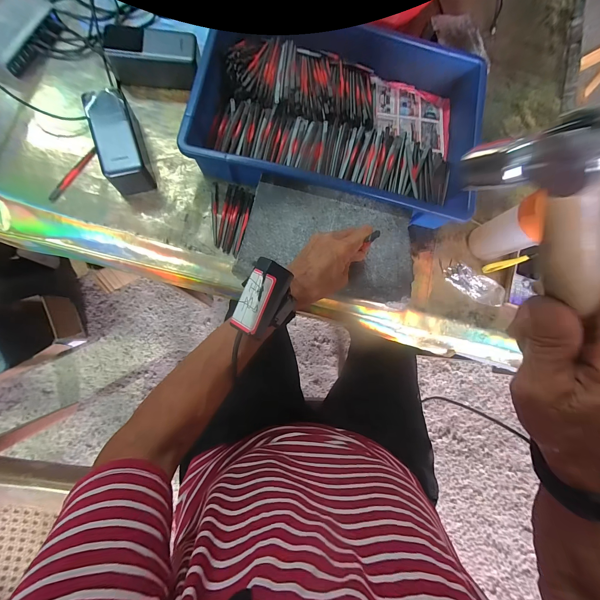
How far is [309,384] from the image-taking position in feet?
3.052

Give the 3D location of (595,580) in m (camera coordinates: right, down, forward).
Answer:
(0.222, 0.211, 0.202)

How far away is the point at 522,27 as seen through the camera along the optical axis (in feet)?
1.754

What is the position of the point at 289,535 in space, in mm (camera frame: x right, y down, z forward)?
(-8, 172, 197)

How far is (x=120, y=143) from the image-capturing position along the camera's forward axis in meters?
0.368

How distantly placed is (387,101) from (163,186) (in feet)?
1.355

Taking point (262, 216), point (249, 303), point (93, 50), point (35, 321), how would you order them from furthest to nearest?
1. point (35, 321)
2. point (93, 50)
3. point (262, 216)
4. point (249, 303)

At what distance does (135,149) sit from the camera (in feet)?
1.215

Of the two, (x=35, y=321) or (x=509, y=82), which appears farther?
(x=35, y=321)

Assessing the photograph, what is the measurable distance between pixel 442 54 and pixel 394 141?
16.8 centimetres

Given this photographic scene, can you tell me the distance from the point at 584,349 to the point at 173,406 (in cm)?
28.7

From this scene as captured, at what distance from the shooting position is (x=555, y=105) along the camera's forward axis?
524 millimetres

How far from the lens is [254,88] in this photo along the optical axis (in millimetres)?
415

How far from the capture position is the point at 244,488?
247mm

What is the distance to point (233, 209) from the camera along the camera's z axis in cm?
41.9

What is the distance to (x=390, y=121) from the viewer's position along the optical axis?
474 millimetres

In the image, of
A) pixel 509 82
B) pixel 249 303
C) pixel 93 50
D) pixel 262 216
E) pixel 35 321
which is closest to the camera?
pixel 249 303

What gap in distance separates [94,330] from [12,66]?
67.1 cm

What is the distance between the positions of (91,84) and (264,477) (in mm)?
596

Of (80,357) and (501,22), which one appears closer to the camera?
(501,22)

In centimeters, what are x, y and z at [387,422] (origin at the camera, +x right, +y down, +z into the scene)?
(14.6, 20.3, 44.8)

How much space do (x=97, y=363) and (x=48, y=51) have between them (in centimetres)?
75.9
